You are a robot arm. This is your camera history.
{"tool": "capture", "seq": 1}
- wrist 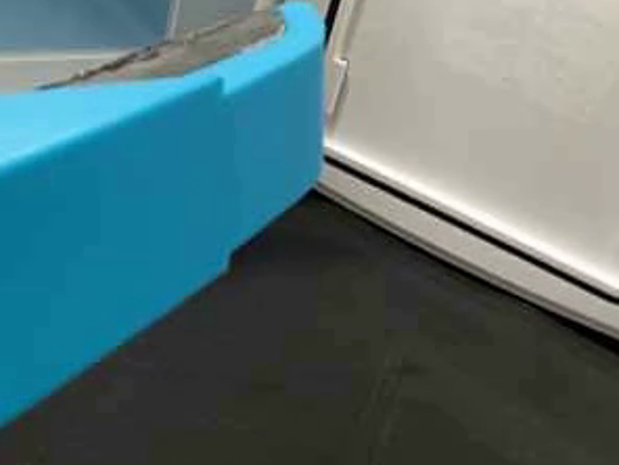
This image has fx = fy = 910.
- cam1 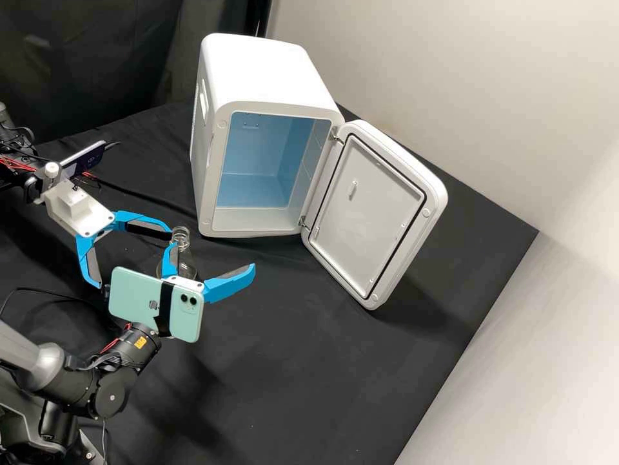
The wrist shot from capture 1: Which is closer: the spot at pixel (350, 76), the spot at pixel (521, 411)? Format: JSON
{"estimate": "spot at pixel (521, 411)"}
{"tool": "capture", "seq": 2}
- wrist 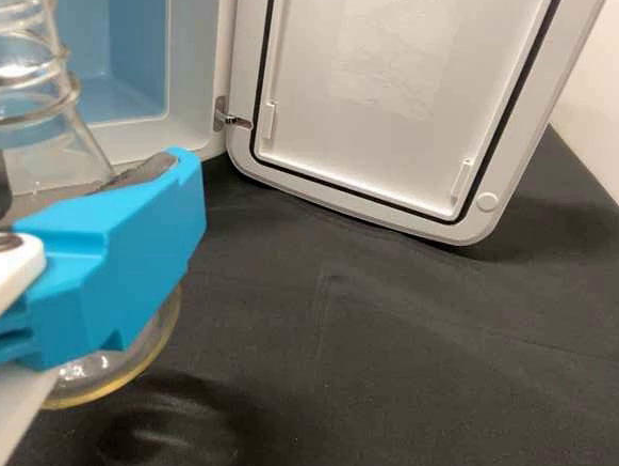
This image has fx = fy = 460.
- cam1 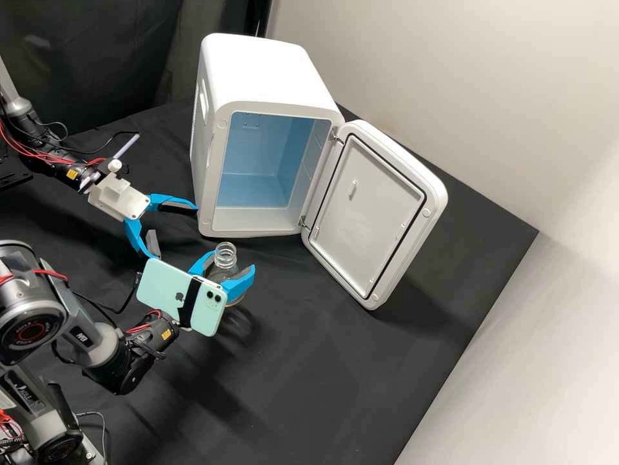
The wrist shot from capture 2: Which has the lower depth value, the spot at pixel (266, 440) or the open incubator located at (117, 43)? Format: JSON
{"estimate": "spot at pixel (266, 440)"}
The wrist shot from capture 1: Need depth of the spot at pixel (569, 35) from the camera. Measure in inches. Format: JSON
{"estimate_in": 17.2}
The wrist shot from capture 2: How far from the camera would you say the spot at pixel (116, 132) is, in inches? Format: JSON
{"estimate_in": 17.7}
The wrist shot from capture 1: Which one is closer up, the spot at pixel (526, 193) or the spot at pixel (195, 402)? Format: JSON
{"estimate": "spot at pixel (195, 402)"}
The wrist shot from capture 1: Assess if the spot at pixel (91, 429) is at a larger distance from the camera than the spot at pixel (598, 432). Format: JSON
{"estimate": false}
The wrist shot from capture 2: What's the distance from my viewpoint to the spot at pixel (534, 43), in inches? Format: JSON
{"estimate_in": 13.1}
